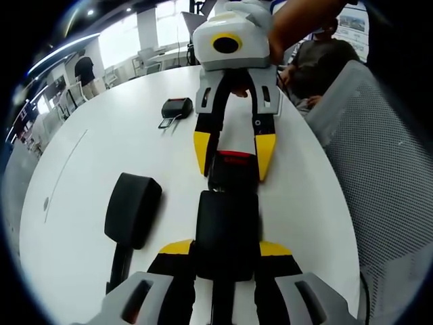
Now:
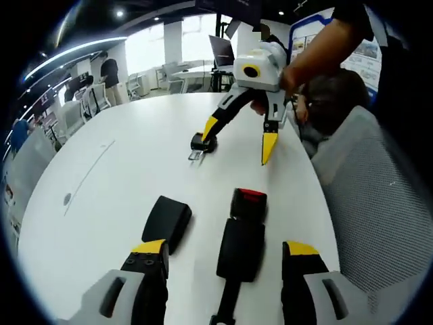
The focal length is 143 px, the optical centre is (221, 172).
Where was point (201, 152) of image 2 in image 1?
[174, 118]
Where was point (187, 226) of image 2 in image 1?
[158, 207]
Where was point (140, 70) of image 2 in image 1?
[116, 62]
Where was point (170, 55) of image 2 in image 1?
[146, 42]
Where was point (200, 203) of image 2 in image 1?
[172, 175]
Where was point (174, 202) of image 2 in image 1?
[136, 177]
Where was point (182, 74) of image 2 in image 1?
[158, 58]
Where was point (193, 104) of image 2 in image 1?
[170, 80]
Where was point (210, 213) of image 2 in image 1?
[185, 187]
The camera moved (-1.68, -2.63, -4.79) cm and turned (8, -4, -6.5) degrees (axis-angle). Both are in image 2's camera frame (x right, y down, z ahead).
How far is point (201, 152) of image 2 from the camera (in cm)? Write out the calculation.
In image 1: (174, 118)
Lens distortion: too large to triangulate
Estimated depth ≈ 29.1 cm
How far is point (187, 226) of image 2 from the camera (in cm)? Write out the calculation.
In image 1: (158, 207)
Lens distortion: too large to triangulate
Estimated depth ≈ 19.0 cm
